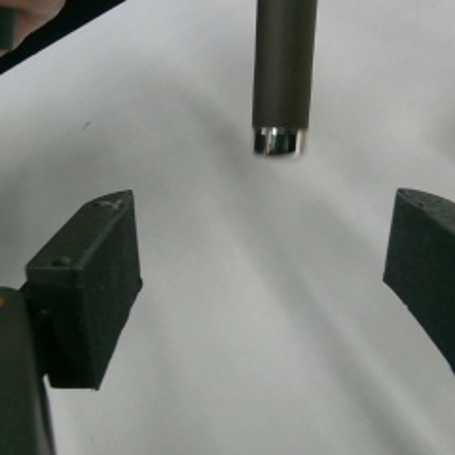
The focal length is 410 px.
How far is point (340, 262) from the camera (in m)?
0.185
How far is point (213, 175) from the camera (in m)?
0.239
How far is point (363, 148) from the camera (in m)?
0.217
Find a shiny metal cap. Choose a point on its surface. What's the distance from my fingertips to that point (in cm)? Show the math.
Where the fingertips would meet: at (266, 259), depth ~ 11.2 cm
Shiny metal cap: at (277, 141), depth ~ 12.9 cm
Forward = object depth - fingertip depth = 12.9 - 11.2 = 1.7 cm
Right of the fingertips ~ 0.5 cm
Down from the fingertips ~ -3.6 cm
Distance = sqrt(forward**2 + right**2 + down**2) = sqrt(1.7**2 + 0.5**2 + (-3.6)**2) = 4.0 cm
